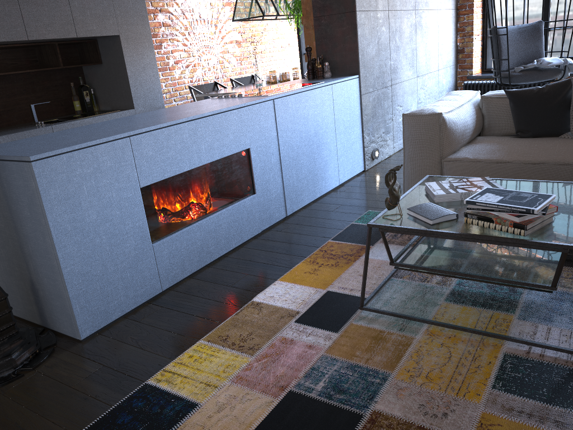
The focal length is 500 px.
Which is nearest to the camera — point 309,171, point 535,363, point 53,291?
point 535,363

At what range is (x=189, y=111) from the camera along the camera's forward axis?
2.89m

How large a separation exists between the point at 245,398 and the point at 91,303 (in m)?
0.92

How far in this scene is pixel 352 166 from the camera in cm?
426

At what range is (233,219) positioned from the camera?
9.81 ft

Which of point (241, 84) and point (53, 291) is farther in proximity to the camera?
point (241, 84)

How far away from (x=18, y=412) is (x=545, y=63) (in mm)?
4594

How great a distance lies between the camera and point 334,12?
413cm

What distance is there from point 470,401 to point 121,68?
4625 millimetres

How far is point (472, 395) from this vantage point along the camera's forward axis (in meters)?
1.61

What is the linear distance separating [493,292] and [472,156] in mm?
1153

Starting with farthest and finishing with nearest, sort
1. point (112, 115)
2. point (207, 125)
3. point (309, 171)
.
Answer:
point (112, 115), point (309, 171), point (207, 125)

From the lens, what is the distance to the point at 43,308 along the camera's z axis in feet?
7.50

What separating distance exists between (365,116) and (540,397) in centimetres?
315

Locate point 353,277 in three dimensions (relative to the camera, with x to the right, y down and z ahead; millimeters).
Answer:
(338, 297, 2487)

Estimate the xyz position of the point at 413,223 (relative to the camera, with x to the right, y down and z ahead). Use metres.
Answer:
(0.51, 0.02, 2.00)

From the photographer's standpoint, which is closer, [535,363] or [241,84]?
[535,363]

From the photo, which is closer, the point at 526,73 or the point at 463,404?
the point at 463,404

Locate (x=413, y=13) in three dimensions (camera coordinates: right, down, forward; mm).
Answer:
(1302, -2090, 5075)

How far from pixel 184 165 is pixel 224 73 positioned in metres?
5.00

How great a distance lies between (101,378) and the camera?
1.93 metres

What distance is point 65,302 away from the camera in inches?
84.7

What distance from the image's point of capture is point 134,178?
234 cm
